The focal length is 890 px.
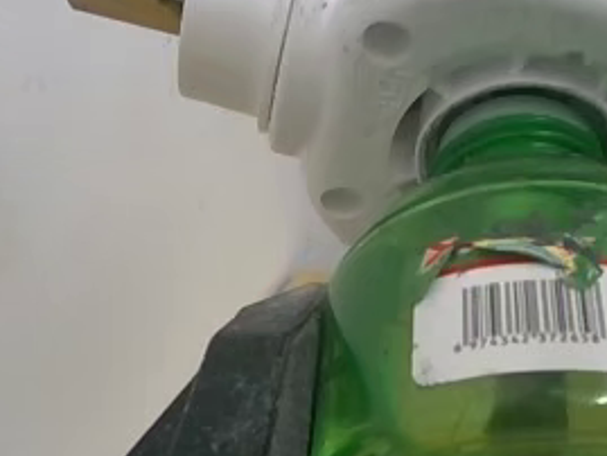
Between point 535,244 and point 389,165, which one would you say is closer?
point 535,244

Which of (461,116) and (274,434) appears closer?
(274,434)

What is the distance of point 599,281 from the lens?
6.5cm

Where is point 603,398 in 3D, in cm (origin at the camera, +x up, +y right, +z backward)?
(-1.2, 2.1, -5.9)

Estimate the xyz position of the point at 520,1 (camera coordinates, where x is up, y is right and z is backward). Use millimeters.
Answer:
(23, 22, -88)

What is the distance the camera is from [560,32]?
0.090 metres

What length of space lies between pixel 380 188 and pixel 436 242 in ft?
0.119

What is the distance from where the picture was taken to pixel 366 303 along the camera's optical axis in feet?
0.245

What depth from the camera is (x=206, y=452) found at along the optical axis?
67mm

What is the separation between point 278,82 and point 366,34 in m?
0.013

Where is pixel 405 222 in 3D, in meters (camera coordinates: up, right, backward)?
(0.001, 0.009, -0.078)

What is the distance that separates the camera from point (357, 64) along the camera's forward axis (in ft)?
0.315

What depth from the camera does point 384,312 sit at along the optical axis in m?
0.072

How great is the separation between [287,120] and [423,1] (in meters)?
0.023

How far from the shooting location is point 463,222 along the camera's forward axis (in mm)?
73

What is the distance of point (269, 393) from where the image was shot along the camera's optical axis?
7.1 cm

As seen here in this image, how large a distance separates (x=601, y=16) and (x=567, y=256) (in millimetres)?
33

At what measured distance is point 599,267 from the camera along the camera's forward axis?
0.066 meters
